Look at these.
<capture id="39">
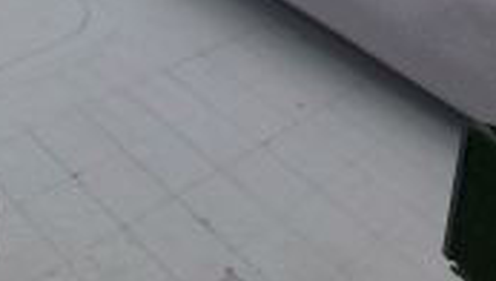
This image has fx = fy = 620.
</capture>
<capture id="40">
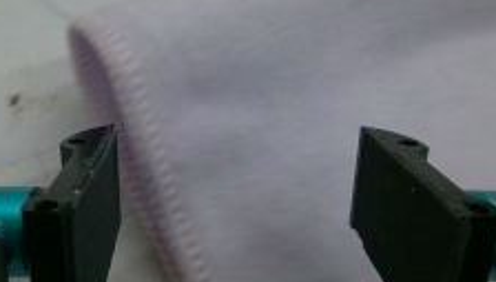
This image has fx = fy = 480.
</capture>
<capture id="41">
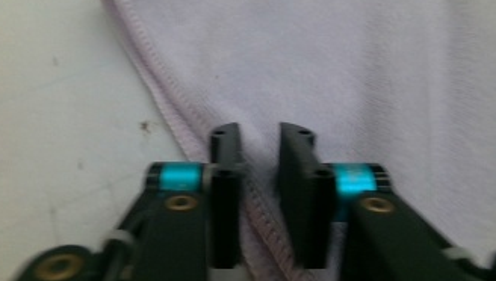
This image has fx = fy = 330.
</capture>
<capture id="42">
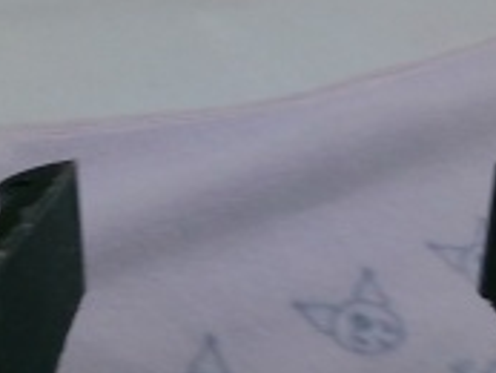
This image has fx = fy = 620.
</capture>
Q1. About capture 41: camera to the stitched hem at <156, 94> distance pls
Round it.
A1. approximately 5 in

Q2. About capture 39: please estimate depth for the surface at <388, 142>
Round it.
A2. approximately 9 in

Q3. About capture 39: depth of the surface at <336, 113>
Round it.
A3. approximately 9 in

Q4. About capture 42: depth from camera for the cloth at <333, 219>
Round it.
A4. approximately 8 in

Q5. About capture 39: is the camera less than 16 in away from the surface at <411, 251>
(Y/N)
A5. Y

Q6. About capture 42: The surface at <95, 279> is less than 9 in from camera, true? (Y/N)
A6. Y

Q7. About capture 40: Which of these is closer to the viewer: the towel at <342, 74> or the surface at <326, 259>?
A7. the surface at <326, 259>

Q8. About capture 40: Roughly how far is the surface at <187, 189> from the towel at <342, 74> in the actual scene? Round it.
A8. approximately 3 in

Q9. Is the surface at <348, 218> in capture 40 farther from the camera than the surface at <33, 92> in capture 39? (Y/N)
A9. N

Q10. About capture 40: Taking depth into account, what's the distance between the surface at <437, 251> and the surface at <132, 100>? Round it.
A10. approximately 3 in

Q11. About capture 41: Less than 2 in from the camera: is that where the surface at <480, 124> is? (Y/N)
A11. N

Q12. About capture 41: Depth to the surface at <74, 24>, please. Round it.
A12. approximately 6 in

